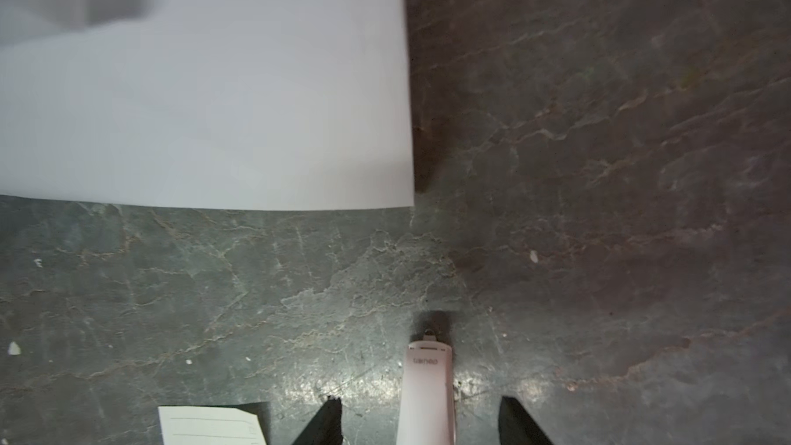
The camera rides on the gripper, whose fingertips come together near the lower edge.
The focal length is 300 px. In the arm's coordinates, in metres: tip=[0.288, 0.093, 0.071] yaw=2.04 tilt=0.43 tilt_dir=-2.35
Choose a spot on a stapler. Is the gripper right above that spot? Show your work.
Stapler: at (426, 425)
Spot straight below the gripper: (430, 366)
Offset right in the picture ~ -0.001 m
Offset up in the picture ~ -0.022 m
Picture right, in the arm's axes = (cos(yaw), sin(yaw)) = (cos(2.04), sin(2.04)) = (-0.452, 0.892)
Picture up, in the arm's axes = (-sin(yaw), cos(yaw)) = (-0.892, -0.452)
Move = offset right * picture right + offset up * picture up = -0.001 * (-0.452, 0.892) + (-0.022) * (-0.892, -0.452) = (0.020, 0.009) m
Target = tip + move = (0.288, 0.093) + (0.020, 0.009) = (0.308, 0.102) m
Distance to move = sqrt(0.020**2 + 0.009**2) = 0.022 m
Lined up (within 0.02 m)? 0.022 >= 0.02, so no
